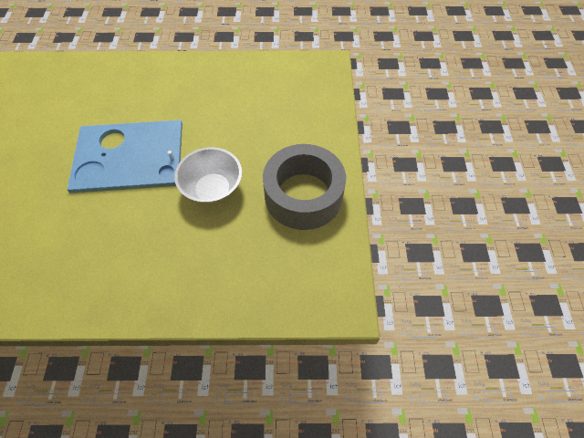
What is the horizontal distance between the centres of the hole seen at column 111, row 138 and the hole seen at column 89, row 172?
2.7 inches
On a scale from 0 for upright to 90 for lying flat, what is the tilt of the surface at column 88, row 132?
90 degrees
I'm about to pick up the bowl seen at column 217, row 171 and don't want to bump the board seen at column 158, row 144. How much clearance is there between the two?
0.8 inches
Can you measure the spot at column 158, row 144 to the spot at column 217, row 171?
4.3 inches
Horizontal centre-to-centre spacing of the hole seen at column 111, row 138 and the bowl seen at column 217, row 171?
7.4 inches
